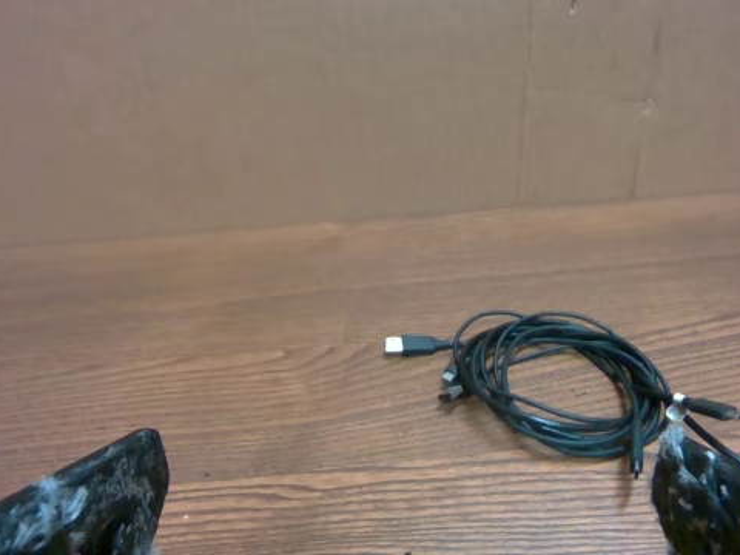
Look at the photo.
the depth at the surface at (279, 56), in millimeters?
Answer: 531 mm.
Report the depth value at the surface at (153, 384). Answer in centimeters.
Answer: 38.6 cm.
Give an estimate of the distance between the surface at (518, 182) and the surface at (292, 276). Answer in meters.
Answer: 0.293 m.
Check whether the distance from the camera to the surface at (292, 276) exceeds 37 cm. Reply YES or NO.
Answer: YES.
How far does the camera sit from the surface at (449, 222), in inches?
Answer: 23.0 in.
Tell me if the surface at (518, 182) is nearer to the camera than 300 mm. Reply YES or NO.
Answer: NO.
